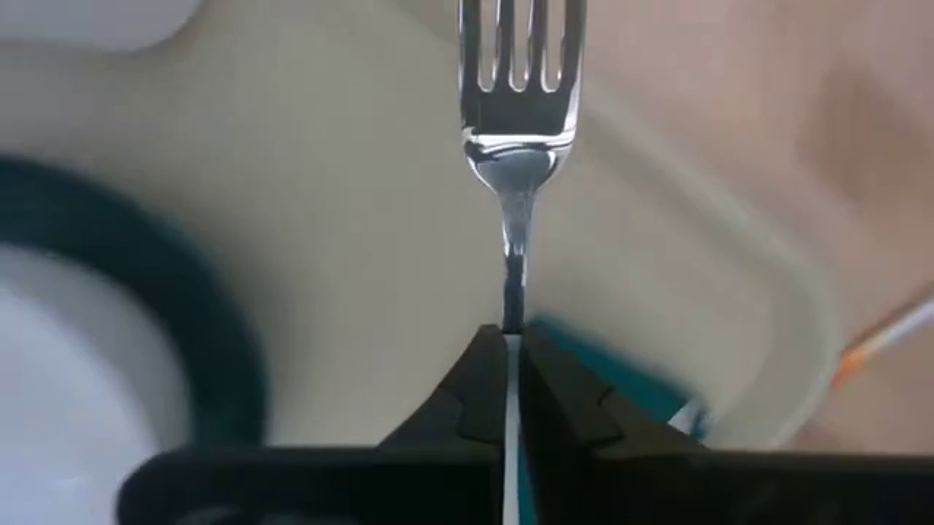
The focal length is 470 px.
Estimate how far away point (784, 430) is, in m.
0.237
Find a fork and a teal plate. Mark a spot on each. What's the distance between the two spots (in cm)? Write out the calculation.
Fork: at (517, 94), depth ≈ 10.8 cm
Teal plate: at (191, 328), depth ≈ 21.4 cm
Gap across the image ≈ 15.5 cm
Depth gap = 21.4 - 10.8 = 10.6 cm
Total distance = √(gap across the image² + depth gap²) = √(15.5² + 10.6²) = 18.8 cm
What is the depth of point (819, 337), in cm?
22.8
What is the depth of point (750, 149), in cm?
22.1
